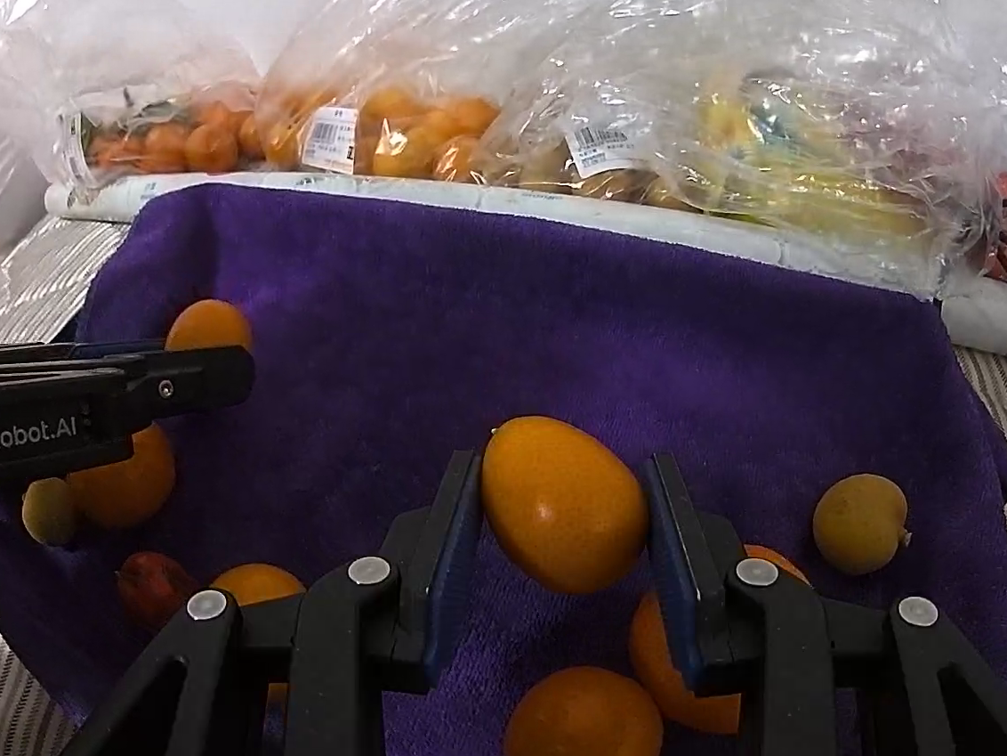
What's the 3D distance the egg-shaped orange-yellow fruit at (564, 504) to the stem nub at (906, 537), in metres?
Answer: Approx. 0.094 metres.
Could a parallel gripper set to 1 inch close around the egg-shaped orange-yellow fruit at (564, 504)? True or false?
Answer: False.
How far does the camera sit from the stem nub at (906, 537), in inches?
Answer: Approx. 4.6 inches.
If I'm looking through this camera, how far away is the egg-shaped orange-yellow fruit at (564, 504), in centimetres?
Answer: Approx. 9.9 centimetres.
